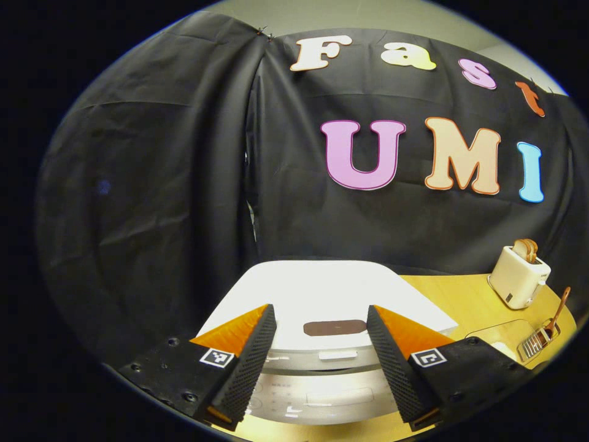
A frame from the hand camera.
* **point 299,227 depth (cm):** 75
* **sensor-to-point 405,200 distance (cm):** 59
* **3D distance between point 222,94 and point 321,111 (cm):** 39
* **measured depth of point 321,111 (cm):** 64
